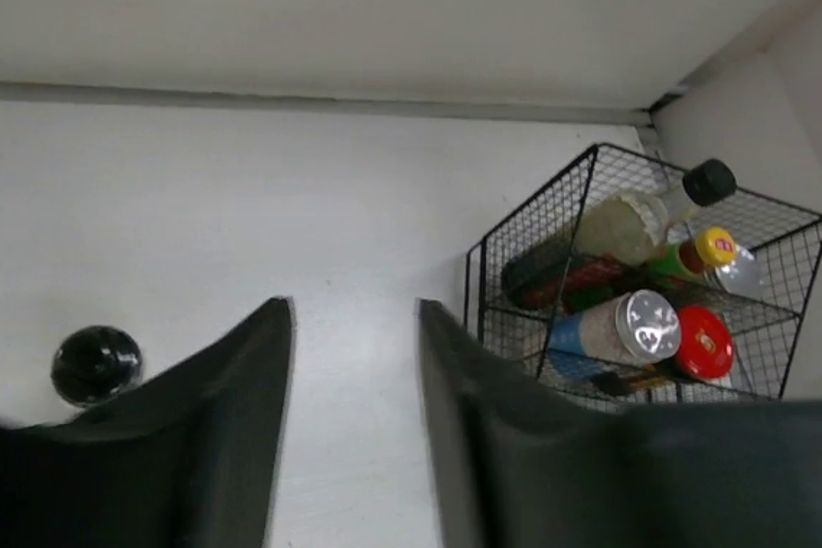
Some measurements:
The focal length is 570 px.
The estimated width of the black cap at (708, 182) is 3.3 cm.
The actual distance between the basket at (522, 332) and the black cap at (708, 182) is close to 28.1 cm.
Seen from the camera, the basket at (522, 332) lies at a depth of 62.8 cm.
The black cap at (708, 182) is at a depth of 39.5 cm.
